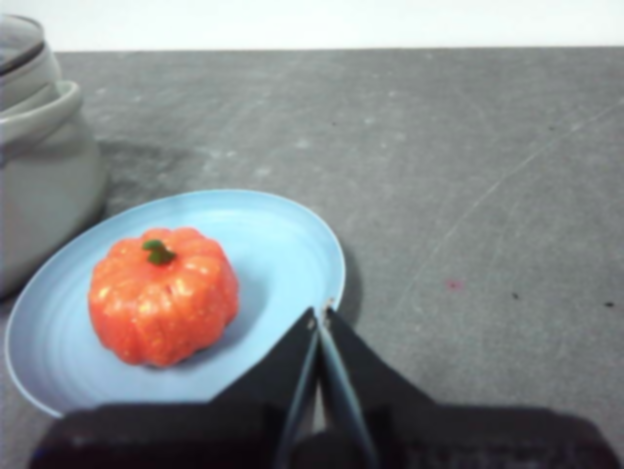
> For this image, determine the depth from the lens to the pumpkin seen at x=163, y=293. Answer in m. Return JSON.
{"result_m": 0.221}
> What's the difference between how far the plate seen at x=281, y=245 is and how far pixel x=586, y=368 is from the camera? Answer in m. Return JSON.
{"result_m": 0.089}
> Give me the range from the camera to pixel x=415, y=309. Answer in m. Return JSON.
{"result_m": 0.273}
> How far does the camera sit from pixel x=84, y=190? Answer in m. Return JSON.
{"result_m": 0.323}
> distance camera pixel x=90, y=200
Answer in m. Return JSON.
{"result_m": 0.334}
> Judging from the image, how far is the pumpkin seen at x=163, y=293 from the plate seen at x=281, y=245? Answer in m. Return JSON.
{"result_m": 0.114}
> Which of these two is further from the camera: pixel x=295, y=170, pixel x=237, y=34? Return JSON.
{"result": "pixel x=237, y=34"}
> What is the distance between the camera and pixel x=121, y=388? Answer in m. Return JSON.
{"result_m": 0.240}
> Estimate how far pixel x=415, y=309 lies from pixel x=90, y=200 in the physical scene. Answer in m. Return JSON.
{"result_m": 0.251}
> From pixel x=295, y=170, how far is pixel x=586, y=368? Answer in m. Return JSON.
{"result_m": 0.279}
